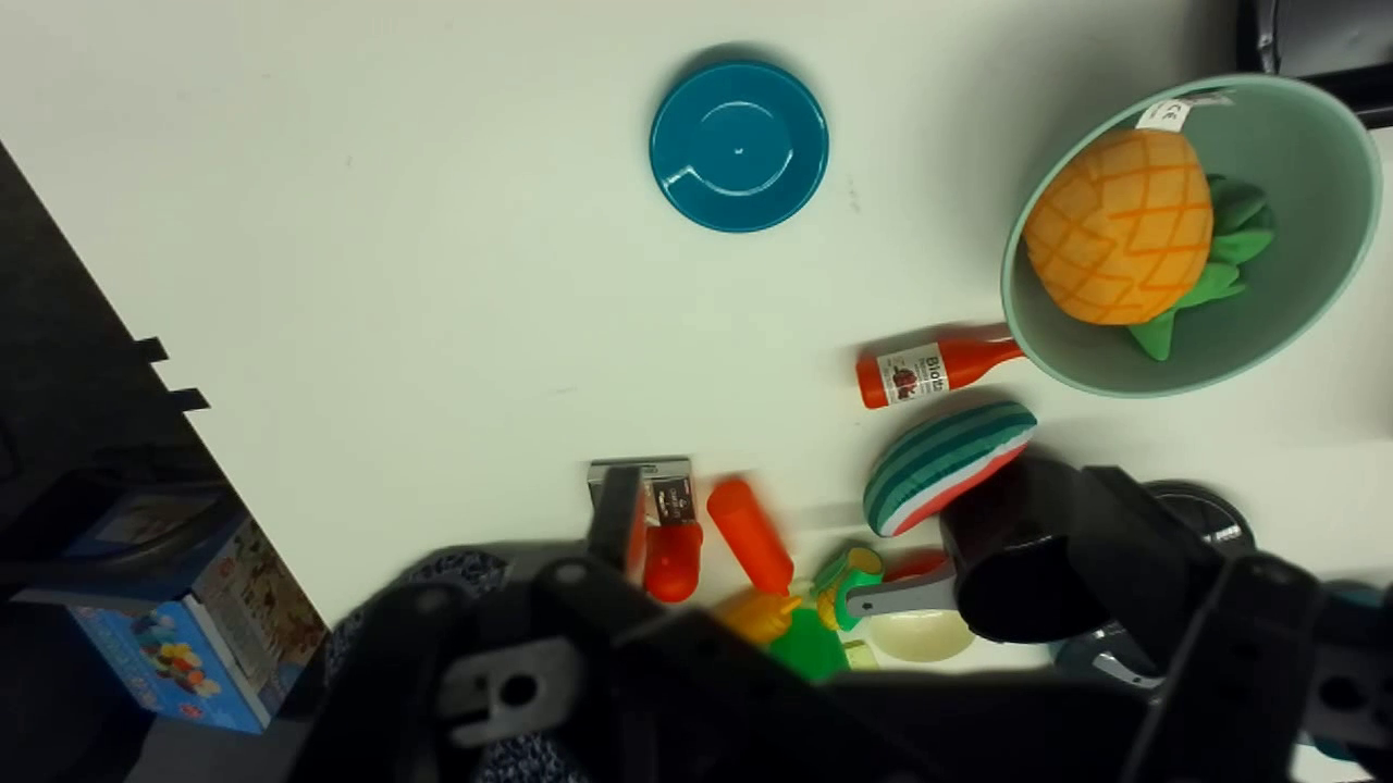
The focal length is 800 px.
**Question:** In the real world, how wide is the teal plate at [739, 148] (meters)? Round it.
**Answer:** Around 0.10 meters across.

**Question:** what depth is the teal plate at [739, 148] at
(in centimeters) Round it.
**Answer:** It's 45 centimeters away.

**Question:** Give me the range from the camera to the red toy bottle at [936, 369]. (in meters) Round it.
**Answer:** About 0.49 meters from the camera.

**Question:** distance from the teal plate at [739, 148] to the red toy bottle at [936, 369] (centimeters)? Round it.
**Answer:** ~18 centimeters

